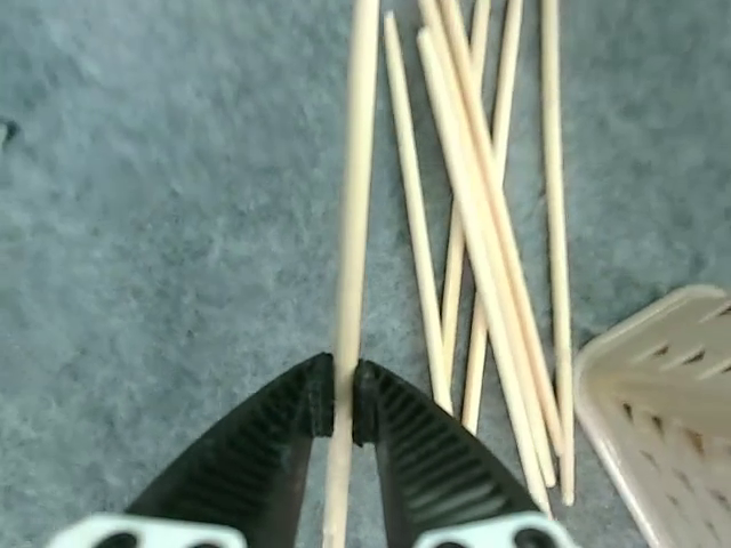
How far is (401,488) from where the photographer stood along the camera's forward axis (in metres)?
0.088

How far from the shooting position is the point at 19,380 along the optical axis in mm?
173

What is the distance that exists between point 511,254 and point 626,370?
5.4cm

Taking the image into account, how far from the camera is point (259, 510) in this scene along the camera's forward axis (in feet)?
0.268

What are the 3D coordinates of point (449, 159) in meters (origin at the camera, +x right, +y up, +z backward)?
(0.025, 0.041, -0.185)

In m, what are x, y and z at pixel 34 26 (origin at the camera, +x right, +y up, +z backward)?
(-0.120, 0.086, -0.178)

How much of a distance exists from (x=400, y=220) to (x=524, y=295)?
5.3 cm

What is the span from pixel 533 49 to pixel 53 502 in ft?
0.768

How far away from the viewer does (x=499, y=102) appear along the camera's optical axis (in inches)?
7.52

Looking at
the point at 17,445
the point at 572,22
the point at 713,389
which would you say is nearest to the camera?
the point at 713,389

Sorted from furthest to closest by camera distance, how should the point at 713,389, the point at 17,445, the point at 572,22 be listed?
the point at 572,22 → the point at 17,445 → the point at 713,389

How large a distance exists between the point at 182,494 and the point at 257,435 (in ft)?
0.060

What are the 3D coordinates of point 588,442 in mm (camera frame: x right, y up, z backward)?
(78, -62, -192)

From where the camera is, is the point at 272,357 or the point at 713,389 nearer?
the point at 713,389

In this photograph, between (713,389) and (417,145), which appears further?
(417,145)

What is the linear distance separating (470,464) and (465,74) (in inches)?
5.66

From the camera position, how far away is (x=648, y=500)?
0.180 m

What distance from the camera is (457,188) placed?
18.5 cm

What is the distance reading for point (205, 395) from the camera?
179mm

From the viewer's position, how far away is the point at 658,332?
17.7 centimetres

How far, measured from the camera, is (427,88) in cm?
19.0

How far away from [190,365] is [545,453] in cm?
13.0

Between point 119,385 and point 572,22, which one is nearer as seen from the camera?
point 119,385
